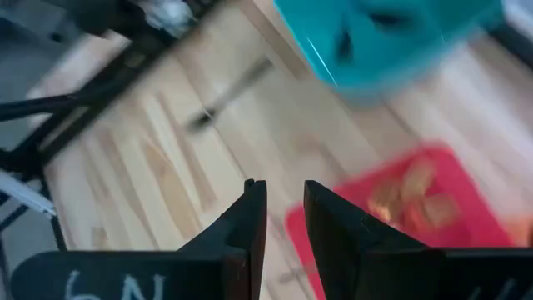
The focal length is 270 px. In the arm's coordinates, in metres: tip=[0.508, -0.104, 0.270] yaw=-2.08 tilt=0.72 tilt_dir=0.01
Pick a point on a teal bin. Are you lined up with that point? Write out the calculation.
Teal bin: at (400, 32)
Going straight down, the gripper lands at: (355, 209)
Gap right in the picture ≈ 0.077 m
Gap up in the picture ≈ 0.224 m
Picture right, in the arm's axes = (cos(yaw), sin(yaw)) = (cos(-2.08), sin(-2.08)) = (-0.487, -0.873)
Picture up, in the arm's axes = (-sin(yaw), cos(yaw)) = (0.873, -0.487)
Move = gap right * picture right + gap up * picture up = 0.077 * (-0.487, -0.873) + 0.224 * (0.873, -0.487) = (0.158, -0.176) m
Goal = tip + move = (0.508, -0.104) + (0.158, -0.176) = (0.666, -0.280) m
Distance to move = sqrt(0.158^2 + (-0.176)^2) = 0.237 m
Lined up (within 0.02 m)? 0.237 >= 0.02, so no
